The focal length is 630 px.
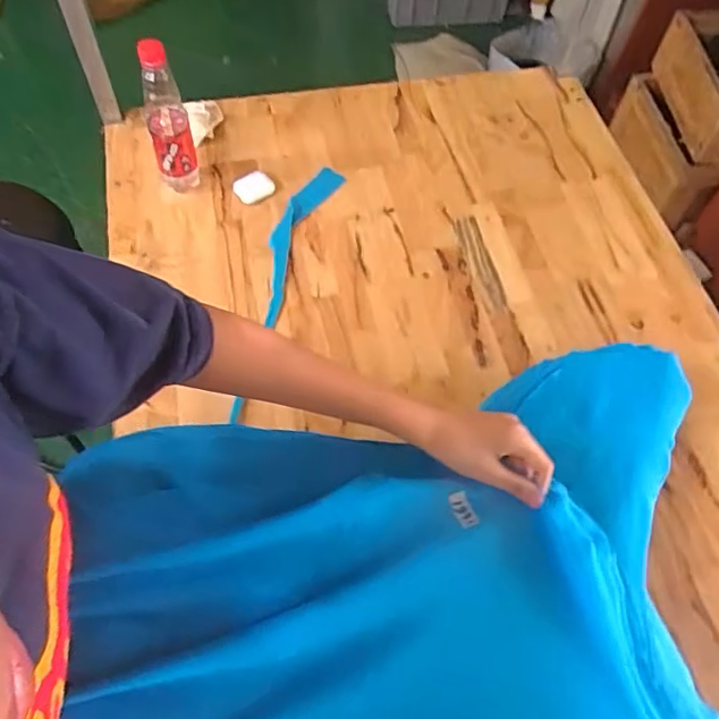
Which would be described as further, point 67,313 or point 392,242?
point 392,242

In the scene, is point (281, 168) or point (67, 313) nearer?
point (67, 313)

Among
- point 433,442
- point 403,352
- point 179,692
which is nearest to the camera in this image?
point 179,692

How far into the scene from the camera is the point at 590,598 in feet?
1.746

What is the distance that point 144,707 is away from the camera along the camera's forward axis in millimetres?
474

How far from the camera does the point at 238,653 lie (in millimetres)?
492

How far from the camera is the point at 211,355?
1.691ft

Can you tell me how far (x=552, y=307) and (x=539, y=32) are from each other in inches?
72.91

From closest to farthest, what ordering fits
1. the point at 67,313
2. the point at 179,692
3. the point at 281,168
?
1. the point at 67,313
2. the point at 179,692
3. the point at 281,168

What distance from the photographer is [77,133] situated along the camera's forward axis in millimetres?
983

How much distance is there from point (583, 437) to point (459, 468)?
0.163 metres

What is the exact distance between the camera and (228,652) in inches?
19.39

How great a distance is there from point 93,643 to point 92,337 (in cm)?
25.1

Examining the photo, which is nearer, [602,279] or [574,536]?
[574,536]

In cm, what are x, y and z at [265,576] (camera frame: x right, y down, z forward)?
(-7.7, 17.8, 51.9)

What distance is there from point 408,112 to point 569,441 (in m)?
0.640

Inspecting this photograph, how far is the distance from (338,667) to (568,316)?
1.848ft

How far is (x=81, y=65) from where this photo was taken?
3.072ft

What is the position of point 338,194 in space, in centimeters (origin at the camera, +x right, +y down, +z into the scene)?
(-3.1, -24.6, 94.3)

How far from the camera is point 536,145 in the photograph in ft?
3.377

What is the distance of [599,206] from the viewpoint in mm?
950

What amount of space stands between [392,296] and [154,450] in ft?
1.312

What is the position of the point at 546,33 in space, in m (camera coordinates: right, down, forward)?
(0.668, -1.167, 2.264)
